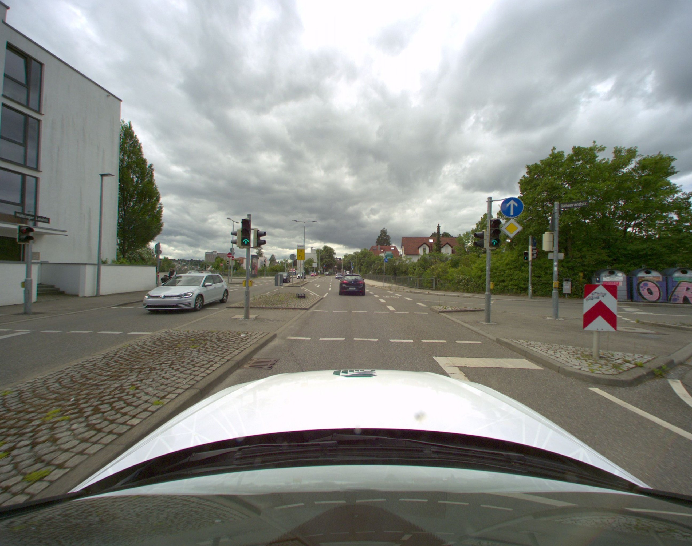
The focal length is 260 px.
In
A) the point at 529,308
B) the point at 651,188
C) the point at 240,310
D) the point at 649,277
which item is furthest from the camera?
the point at 651,188

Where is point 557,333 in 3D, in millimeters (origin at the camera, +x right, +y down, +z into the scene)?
(5105, 1510, 6408)

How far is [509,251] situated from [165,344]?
19795 mm

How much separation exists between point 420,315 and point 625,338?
16.5 feet

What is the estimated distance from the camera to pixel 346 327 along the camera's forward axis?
7061mm

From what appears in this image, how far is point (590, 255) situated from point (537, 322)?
406 inches

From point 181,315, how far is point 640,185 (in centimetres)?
2265

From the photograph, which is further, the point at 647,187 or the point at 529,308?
the point at 647,187

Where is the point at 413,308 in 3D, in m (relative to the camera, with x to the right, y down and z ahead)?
(2.63, 1.56, 10.89)

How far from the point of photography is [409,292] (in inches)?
818

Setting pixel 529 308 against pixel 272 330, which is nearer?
pixel 272 330

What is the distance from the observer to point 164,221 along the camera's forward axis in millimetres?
19992

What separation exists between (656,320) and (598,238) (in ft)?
25.7

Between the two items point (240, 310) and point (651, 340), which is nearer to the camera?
point (651, 340)

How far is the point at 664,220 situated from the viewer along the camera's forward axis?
13.1m

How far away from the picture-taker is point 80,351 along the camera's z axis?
4.84 m

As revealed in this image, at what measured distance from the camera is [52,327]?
682 centimetres

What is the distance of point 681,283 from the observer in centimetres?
1195

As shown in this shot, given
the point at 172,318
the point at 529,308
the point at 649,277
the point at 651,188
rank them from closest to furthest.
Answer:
the point at 172,318
the point at 529,308
the point at 649,277
the point at 651,188

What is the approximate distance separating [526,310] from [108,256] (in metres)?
23.4

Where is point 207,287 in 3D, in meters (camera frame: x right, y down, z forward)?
(-5.97, 0.67, 10.79)

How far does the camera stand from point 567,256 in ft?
52.6

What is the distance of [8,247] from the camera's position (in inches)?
550
